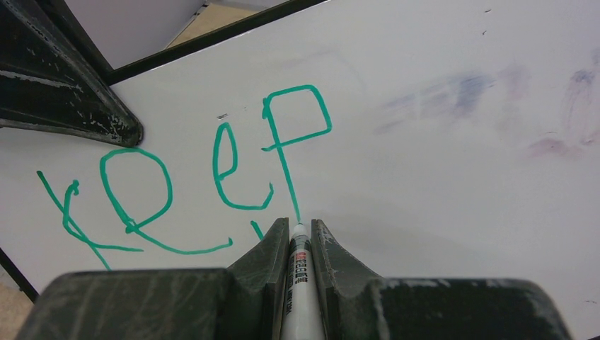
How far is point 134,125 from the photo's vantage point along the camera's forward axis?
14.9 centimetres

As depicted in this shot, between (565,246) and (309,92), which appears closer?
(309,92)

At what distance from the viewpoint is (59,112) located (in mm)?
138

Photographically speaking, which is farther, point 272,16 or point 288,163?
point 288,163

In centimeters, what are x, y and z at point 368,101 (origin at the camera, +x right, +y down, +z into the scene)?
(3.2, -3.7, 15.6)

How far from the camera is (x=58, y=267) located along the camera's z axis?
0.571 ft

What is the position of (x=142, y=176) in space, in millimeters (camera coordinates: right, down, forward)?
(-86, 1, 161)

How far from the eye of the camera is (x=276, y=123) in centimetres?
15.7

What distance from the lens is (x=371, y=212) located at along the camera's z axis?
0.577 feet

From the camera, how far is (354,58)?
5.88 inches

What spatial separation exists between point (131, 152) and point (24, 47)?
0.058 metres

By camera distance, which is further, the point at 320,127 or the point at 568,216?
the point at 568,216

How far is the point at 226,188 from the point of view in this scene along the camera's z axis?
0.544ft

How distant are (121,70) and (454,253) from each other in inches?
8.24

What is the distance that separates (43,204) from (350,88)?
0.567ft

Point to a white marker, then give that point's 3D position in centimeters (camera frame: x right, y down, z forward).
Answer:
[298, 283], at (-0.2, 3.2, 9.0)

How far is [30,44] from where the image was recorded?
0.408 ft

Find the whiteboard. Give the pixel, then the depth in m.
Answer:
[439, 183], 0.173 m

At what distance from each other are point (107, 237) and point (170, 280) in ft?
0.549
